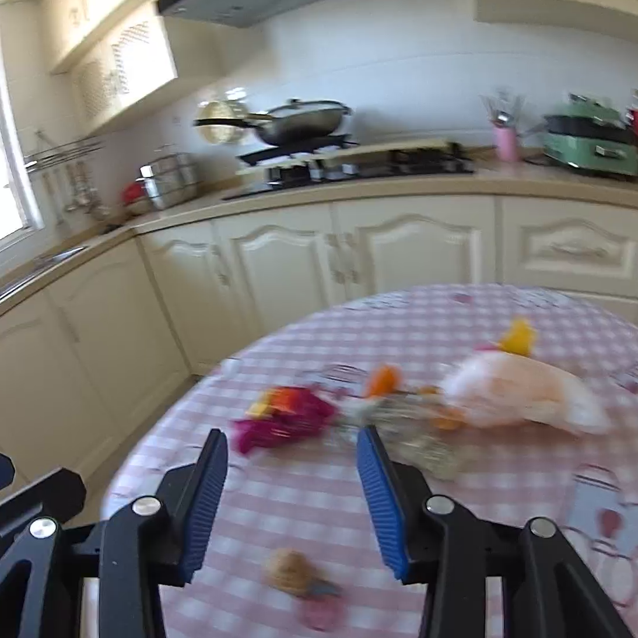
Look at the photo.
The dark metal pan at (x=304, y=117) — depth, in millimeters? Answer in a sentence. Looking through the camera, the dark metal pan at (x=304, y=117) is about 947 millimeters away.
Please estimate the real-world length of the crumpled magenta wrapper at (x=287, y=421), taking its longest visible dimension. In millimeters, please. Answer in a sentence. From one end to the other, the crumpled magenta wrapper at (x=287, y=421) is roughly 78 millimeters.
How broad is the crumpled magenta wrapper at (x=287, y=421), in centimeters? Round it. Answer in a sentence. The physical width of the crumpled magenta wrapper at (x=287, y=421) comes out to 4 centimeters.
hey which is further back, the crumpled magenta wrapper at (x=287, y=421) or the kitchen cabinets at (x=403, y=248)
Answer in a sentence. From the camera's viewpoint, the farther of the crumpled magenta wrapper at (x=287, y=421) and the kitchen cabinets at (x=403, y=248) is the kitchen cabinets.
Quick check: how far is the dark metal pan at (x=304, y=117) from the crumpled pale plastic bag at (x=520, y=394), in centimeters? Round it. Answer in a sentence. The straight-line distance between the dark metal pan at (x=304, y=117) and the crumpled pale plastic bag at (x=520, y=394) is 106 centimeters.
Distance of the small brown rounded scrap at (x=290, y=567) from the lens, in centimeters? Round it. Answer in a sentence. The distance between the lens and the small brown rounded scrap at (x=290, y=567) is 17 centimeters.
